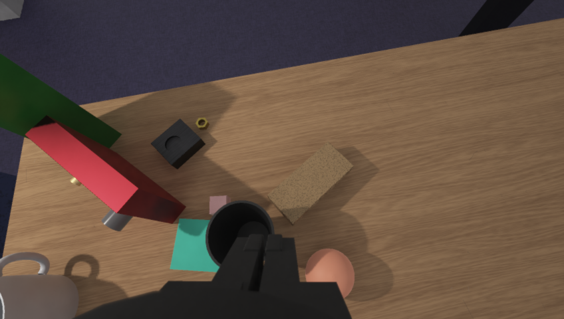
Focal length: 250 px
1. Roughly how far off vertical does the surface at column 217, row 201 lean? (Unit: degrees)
90°
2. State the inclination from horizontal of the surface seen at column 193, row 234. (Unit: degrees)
0°
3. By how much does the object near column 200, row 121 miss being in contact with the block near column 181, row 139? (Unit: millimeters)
11mm
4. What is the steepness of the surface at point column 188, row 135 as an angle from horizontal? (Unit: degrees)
0°
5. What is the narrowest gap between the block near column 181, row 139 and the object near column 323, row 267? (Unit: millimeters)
255mm
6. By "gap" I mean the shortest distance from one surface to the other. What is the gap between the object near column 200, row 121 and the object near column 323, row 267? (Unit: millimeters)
278mm
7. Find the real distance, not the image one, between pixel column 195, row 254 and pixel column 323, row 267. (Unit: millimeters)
193mm
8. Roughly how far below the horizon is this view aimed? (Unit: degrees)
70°
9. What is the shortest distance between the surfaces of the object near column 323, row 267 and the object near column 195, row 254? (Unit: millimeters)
128mm
